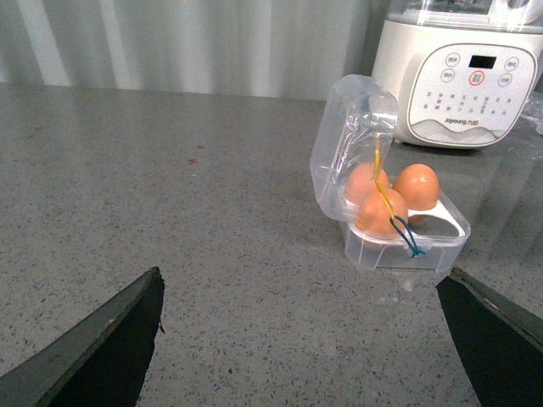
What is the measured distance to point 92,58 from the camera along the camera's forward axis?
0.700 meters

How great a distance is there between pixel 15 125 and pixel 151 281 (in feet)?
1.935

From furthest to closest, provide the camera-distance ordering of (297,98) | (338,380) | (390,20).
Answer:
(297,98), (390,20), (338,380)

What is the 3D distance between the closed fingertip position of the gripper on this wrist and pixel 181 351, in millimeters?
141

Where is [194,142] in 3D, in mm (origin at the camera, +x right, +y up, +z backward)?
(-112, 98, -499)

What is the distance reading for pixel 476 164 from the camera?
480 millimetres

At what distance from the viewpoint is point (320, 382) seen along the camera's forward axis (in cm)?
19.5

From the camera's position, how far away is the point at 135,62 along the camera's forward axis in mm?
703

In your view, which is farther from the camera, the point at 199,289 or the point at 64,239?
the point at 64,239

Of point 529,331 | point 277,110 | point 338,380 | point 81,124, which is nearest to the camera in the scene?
point 529,331

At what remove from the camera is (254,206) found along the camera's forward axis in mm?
353

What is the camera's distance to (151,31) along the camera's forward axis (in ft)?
2.202

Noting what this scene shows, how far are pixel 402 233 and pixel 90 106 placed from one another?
0.610m

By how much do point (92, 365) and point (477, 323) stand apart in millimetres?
90

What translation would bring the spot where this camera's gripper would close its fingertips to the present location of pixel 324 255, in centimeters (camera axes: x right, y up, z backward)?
(3.7, -1.9, -18.8)

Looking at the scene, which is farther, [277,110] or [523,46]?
[277,110]

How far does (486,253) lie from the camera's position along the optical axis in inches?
12.03

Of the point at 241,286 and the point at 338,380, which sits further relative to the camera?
the point at 241,286

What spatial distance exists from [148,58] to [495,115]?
25.08 inches

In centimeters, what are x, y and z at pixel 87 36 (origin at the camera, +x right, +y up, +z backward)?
(-37.1, 34.8, -67.9)

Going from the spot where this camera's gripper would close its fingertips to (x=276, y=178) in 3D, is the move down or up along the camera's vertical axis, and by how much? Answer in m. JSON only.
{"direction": "up", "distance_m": 0.058}

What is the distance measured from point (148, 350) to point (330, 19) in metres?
0.709

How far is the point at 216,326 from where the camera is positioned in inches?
8.84

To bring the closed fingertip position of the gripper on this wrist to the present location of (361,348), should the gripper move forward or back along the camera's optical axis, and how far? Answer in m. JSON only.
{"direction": "forward", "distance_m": 0.114}

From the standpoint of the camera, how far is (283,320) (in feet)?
0.757

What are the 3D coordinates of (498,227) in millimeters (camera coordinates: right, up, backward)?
(234, -20, -346)

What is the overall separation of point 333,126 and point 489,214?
0.799 ft
